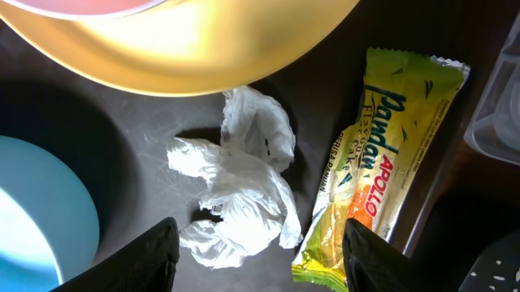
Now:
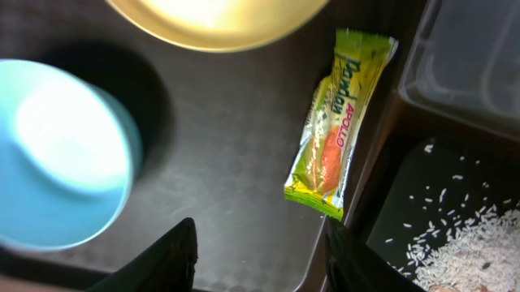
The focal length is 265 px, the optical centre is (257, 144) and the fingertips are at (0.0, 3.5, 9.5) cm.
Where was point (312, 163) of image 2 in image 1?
[331, 233]
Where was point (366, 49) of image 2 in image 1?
[414, 78]
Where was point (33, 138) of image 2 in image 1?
out of view
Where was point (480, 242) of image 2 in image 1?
out of view
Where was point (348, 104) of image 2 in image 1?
[385, 157]
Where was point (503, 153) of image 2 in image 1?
out of view
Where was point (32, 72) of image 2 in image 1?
out of view
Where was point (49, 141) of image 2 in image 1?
out of view
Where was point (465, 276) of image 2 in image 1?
out of view
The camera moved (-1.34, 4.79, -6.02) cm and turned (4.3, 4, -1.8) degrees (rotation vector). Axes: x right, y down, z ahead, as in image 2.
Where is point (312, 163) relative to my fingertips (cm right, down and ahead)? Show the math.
Match in image 1: (331, 233)
Lens distortion: small
Without the rotation = (331, 233) rotated by (-4.3, -4, 1.8) degrees = (310, 256)
Shift in y = 256 - 163 = 93 px
Pixels from centre = 256 - 144 = 112 px
Depth = (focal length * move down - pixels from centre * move ahead) / shift = (265 * 4.79 - 112 * (-6.02)) / 93 = (1269.35 - (-674.24)) / 93 = 1943.59 / 93 = 20.9 cm
Right of the camera = (x - centre x) * depth / focal length = (312 - 257) * 20.9 / 265 = 4.3 cm
Down from the camera = (y - centre y) * depth / focal length = (163 - 144) * 20.9 / 265 = 1.5 cm
Offset = (right, down, depth) - fingertips = (4.3, 1.5, 20.9) - (0.0, 3.5, 9.5) = (4.3, -2.0, 11.4) cm
Between the fingers? no
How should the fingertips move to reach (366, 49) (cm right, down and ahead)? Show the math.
Match in image 1: (414, 78)
Lens distortion: small
Without the rotation = (414, 78) rotated by (-4.3, -4, 1.8) degrees = (389, 105)
Shift in y = 105 - 49 = 56 px
Pixels from centre = 105 - 144 = -39 px
Depth = (focal length * move down - pixels from centre * move ahead) / shift = (265 * 4.79 - (-39) * (-6.02)) / 56 = (1269.35 - 234.78) / 56 = 1034.57 / 56 = 18.5 cm
Right of the camera = (x - centre x) * depth / focal length = (366 - 257) * 18.5 / 265 = 7.6 cm
Down from the camera = (y - centre y) * depth / focal length = (49 - 144) * 18.5 / 265 = -6.6 cm
Offset = (right, down, depth) - fingertips = (7.6, -6.6, 18.5) - (0.0, 3.5, 9.5) = (7.6, -10.1, 9.0) cm
Between the fingers? no
